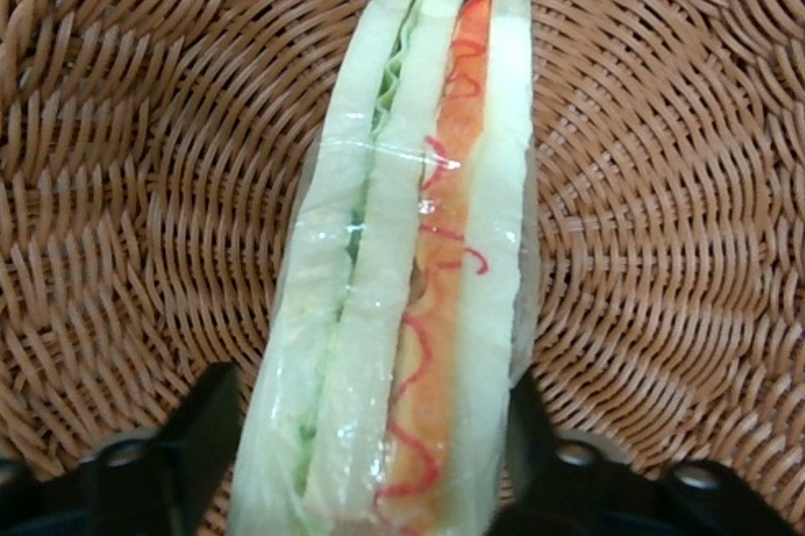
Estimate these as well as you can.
<question>Rotate the picture 270 degrees clockwise. Does the sandwich @ column 409, row 276 end up below or above the basket weave @ column 712, row 112?</question>
<answer>below</answer>
<question>Which horizontal direction in the image must a gripper holding the basket weave @ column 712, row 112 go to deliver it to the sandwich @ column 409, row 276, left or right?</question>
<answer>left</answer>
<question>If you index the photo as a matrix with rows counted from the top, does the sandwich @ column 409, row 276 sit in a later row than the basket weave @ column 712, row 112?</question>
<answer>yes</answer>
<question>Which of the sandwich @ column 409, row 276 or the basket weave @ column 712, row 112 could a straight wire from the camera reach only using the longer length?</question>
<answer>the basket weave</answer>
<question>Does the sandwich @ column 409, row 276 fail to be nearer the lens than the basket weave @ column 712, row 112?</question>
<answer>no</answer>
